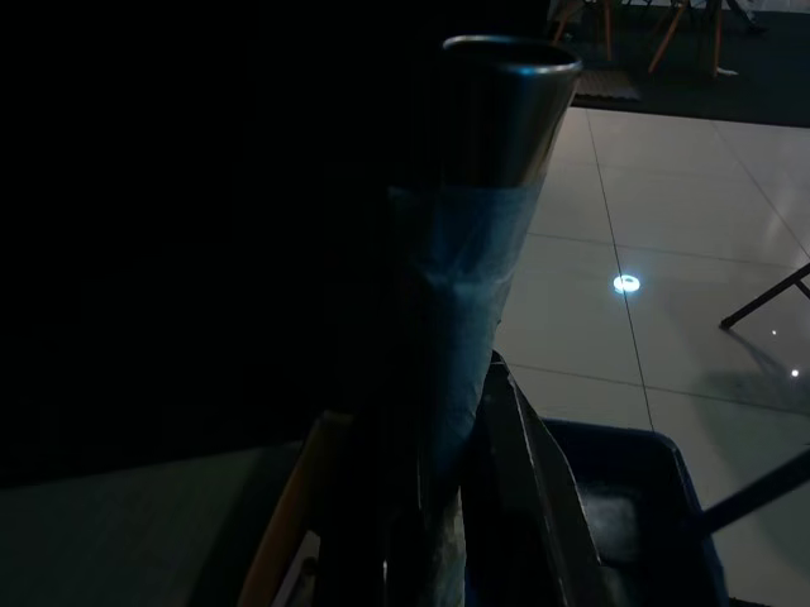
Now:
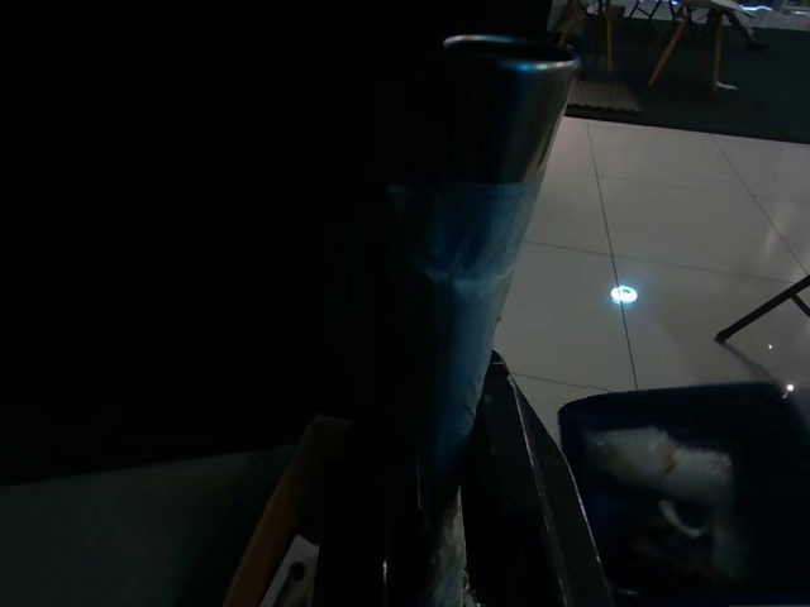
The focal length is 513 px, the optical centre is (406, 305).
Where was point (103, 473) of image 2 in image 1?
[114, 473]
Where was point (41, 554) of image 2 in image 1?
[56, 554]
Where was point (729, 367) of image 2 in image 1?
[733, 354]
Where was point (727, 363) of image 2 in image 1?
[731, 350]
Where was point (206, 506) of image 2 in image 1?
[217, 503]
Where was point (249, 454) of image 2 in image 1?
[258, 451]
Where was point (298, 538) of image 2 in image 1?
[309, 533]
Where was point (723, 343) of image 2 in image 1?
[727, 330]
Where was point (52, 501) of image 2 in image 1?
[65, 501]
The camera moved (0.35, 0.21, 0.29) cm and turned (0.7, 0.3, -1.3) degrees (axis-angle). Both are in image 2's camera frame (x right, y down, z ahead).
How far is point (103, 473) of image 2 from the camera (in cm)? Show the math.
In image 1: (114, 473)
Lens distortion: small
Corrected for the turn = (114, 473) rotated by (-0.7, -0.3, 1.3) degrees = (105, 474)
Disparity in x = 105 - 103 = 2 px, too small to triangulate
Depth by eye ≈ 86.4 cm
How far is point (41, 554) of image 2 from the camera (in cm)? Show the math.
In image 1: (56, 554)
Lens distortion: small
Corrected for the turn = (56, 554) rotated by (-0.7, -0.3, 1.3) degrees = (44, 555)
Disparity in x = 44 - 41 = 3 px, too small to triangulate
Depth by eye ≈ 77.8 cm
